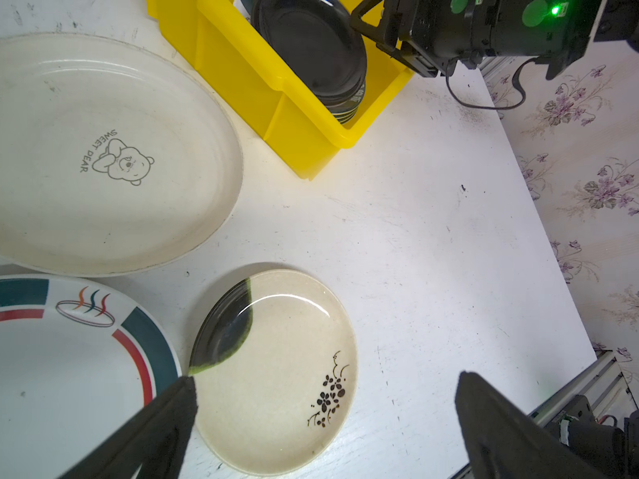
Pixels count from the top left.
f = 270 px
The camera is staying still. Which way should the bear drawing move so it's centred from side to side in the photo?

right

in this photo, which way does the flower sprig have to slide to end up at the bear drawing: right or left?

left

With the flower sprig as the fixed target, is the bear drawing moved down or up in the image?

down

